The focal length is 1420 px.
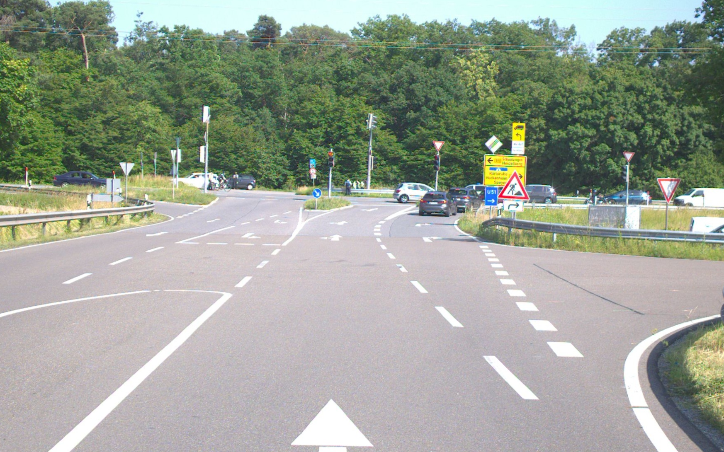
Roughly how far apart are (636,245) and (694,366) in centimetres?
2868

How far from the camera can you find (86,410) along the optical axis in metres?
10.0

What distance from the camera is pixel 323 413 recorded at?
400 inches

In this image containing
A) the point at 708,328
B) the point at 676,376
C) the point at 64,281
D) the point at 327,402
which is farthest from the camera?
the point at 64,281

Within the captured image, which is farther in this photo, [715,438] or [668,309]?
[668,309]

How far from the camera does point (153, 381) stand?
453 inches

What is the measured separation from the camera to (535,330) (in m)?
16.8

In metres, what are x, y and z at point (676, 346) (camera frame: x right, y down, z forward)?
(3.39, 1.30, 15.31)

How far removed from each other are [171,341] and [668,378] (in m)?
5.07

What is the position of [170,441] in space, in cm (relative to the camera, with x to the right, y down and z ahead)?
(-118, 133, 881)

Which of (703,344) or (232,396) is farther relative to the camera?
(703,344)

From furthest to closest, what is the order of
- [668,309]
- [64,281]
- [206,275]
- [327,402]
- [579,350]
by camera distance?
[206,275], [64,281], [668,309], [579,350], [327,402]

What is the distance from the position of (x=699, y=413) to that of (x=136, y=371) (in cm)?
470

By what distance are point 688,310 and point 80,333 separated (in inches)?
380

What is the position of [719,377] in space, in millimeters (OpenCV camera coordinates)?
(3117, 1317, 12398)

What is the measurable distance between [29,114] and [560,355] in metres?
56.4

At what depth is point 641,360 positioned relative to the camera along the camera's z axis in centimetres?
1381

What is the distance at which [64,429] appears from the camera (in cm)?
911

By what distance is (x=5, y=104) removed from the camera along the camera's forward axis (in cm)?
6560

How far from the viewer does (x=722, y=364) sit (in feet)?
44.8

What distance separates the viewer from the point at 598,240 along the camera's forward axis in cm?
4306

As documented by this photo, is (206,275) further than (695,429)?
Yes

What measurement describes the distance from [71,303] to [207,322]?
9.98 feet
